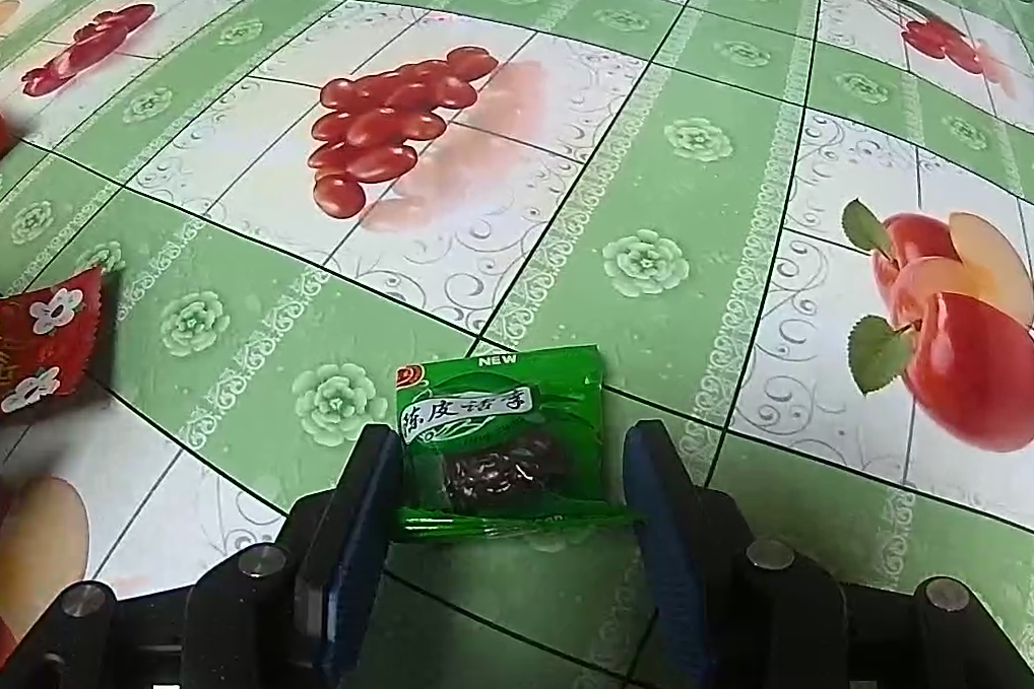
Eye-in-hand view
1. Loading items starting from the right side of the image, is the green snack packet at <501, 444> loaded after or before the red snack packet at <17, 343>?
before
2. Would shoving the red snack packet at <17, 343> rightward bring it closer to the middle of the picture?
yes
